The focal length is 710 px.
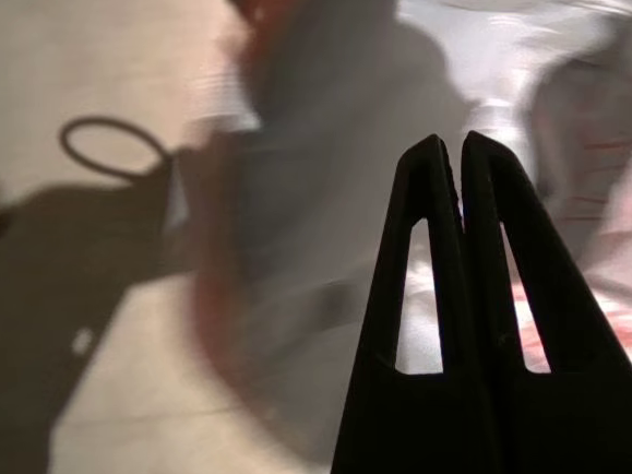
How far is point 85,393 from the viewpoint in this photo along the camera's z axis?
0.59 metres

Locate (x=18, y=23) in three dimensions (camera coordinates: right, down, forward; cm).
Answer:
(-20.9, -15.2, 51.5)

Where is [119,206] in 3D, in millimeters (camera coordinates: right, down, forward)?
(-144, -24, 544)

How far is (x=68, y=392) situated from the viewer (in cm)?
59.2

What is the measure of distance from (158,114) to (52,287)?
0.531 feet

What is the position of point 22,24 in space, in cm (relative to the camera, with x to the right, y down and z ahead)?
(-20.6, -15.1, 51.5)

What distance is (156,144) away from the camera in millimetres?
527

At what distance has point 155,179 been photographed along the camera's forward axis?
535 mm

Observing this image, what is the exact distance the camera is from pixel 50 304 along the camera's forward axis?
0.57 meters

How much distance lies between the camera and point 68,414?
59.7 centimetres

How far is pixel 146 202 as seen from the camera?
1.774 feet

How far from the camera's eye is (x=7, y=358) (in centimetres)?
59.1

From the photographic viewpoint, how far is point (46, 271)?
1.857ft

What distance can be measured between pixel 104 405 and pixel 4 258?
138 mm
